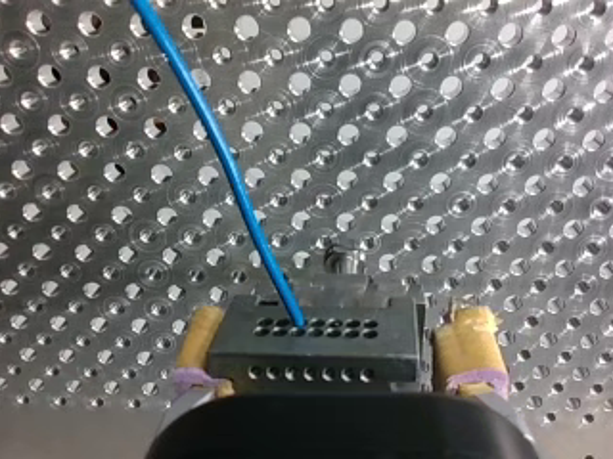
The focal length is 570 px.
Of point column 22, row 230 and point column 546, row 35, the lower depth value goes to point column 546, row 35.
The 3D distance between point column 546, row 35 and point column 171, row 132 comes to 15.3 centimetres.
In this image, the depth of point column 408, row 188 is roughly 24.7 centimetres.
